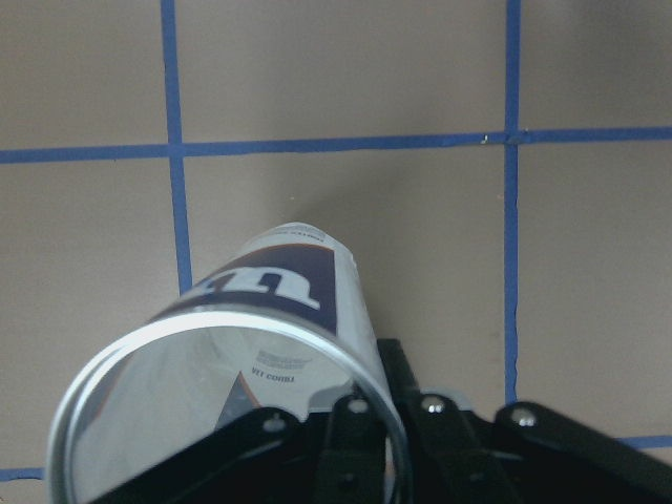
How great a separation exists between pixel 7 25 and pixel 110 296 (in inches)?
7.94

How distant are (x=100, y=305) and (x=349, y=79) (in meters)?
0.24

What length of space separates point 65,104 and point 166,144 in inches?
2.96

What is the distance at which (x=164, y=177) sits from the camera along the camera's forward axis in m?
0.35

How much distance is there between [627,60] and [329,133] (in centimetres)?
22.2

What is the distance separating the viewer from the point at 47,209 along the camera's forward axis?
1.154ft

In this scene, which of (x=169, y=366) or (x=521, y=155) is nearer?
(x=169, y=366)

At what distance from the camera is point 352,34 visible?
1.137ft

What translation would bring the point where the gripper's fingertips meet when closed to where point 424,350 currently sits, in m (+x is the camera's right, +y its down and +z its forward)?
(0.048, 0.036, 0.209)

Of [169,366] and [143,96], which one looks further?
[143,96]

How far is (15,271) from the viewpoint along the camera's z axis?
355mm

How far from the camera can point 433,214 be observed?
1.179ft

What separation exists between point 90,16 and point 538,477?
0.39m

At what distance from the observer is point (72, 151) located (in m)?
0.35

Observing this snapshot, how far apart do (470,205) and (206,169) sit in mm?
193

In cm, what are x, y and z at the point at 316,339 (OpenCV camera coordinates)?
(-0.7, 2.3, 12.8)

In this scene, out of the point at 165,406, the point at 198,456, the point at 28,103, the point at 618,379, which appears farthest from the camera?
the point at 618,379

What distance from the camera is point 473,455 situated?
0.10 meters

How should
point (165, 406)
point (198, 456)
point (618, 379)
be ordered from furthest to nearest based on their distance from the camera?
point (618, 379), point (165, 406), point (198, 456)

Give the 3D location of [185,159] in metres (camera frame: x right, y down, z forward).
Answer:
(-0.114, -0.065, 0.351)

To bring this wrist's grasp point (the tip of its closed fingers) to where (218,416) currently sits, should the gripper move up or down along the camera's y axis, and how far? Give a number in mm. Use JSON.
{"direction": "down", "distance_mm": 30}

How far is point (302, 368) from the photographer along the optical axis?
0.22m

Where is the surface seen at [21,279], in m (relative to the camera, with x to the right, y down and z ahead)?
(-0.235, 0.022, 0.356)

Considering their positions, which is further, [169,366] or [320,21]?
[320,21]

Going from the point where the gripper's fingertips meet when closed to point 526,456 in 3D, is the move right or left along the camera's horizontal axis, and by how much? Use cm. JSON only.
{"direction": "right", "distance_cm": 2.1}

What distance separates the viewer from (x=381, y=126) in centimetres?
35.3

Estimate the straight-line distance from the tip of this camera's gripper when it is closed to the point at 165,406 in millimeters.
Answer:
88
